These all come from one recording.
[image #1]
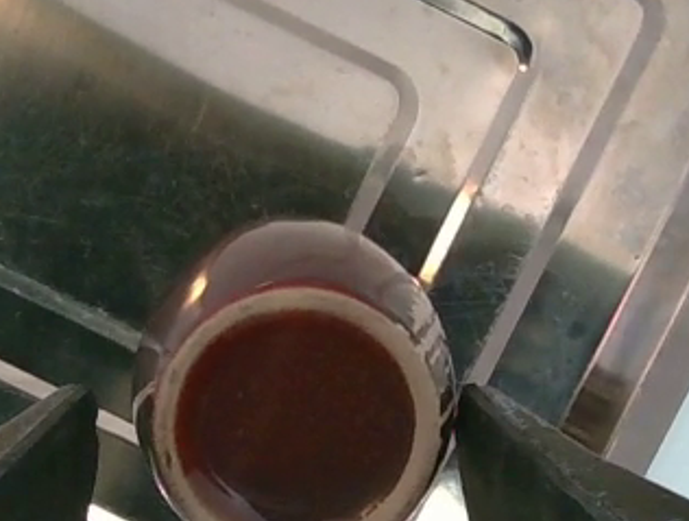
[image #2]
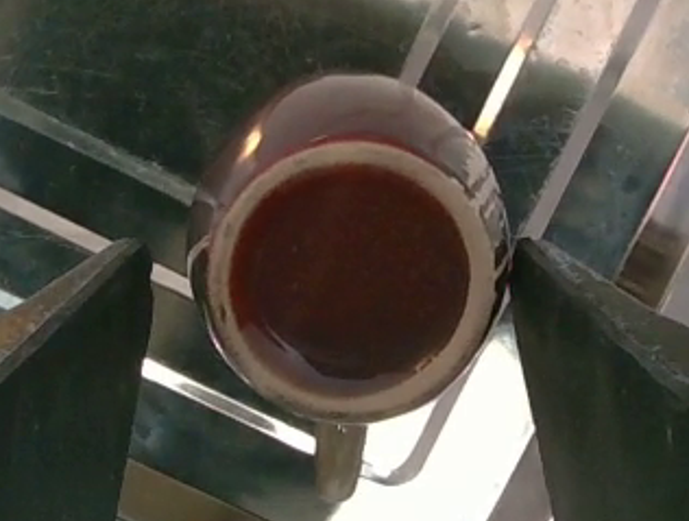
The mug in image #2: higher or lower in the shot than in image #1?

Higher.

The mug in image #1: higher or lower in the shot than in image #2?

Lower.

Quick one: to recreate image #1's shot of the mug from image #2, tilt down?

No.

